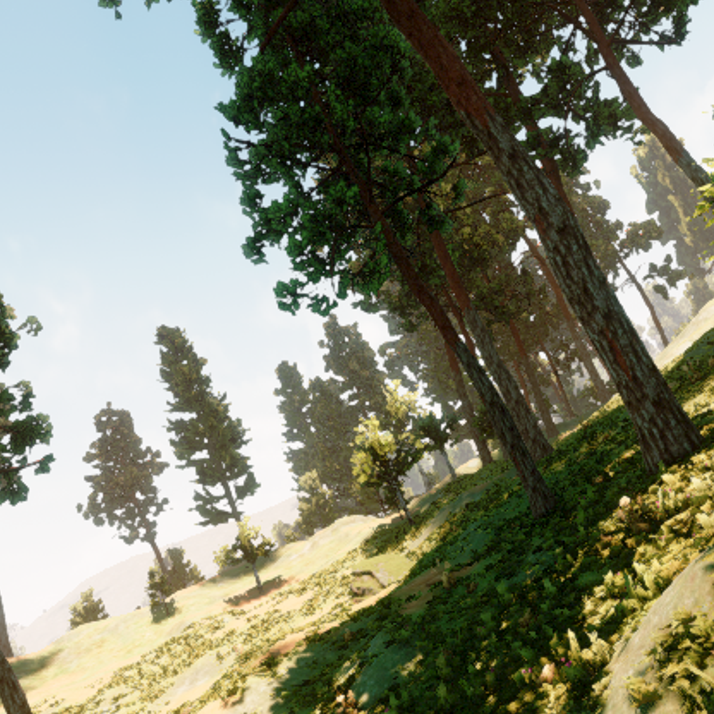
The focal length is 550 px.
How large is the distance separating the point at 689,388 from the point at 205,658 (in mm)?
25298

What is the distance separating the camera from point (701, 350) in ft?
73.5

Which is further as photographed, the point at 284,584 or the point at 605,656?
the point at 284,584

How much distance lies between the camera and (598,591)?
29.3 feet

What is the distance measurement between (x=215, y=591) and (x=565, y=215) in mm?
42835

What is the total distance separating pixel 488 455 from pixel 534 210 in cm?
3187

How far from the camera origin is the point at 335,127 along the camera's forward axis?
20966 mm

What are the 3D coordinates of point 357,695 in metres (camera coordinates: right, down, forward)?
(0.07, 7.79, 12.27)

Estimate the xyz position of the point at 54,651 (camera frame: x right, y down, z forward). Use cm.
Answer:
(-2154, 2150, 4210)

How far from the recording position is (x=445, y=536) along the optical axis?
24.8 meters

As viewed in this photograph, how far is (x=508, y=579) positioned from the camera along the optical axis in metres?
12.8

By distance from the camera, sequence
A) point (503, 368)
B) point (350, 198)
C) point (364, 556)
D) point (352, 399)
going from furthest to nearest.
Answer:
point (352, 399) > point (364, 556) > point (503, 368) > point (350, 198)

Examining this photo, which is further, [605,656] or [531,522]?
[531,522]

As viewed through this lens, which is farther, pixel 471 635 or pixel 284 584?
pixel 284 584

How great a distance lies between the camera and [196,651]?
29.1m

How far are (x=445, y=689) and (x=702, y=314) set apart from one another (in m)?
39.8

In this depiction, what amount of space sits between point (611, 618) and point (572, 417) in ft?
162

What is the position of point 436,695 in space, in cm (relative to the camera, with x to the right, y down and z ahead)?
(160, 669, 1032)

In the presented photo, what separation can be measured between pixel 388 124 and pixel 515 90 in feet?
37.4

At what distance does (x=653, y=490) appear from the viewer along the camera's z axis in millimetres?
10981

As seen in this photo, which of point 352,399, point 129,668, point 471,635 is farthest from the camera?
point 352,399

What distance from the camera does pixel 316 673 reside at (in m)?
15.2

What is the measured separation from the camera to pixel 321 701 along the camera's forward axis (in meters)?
13.6
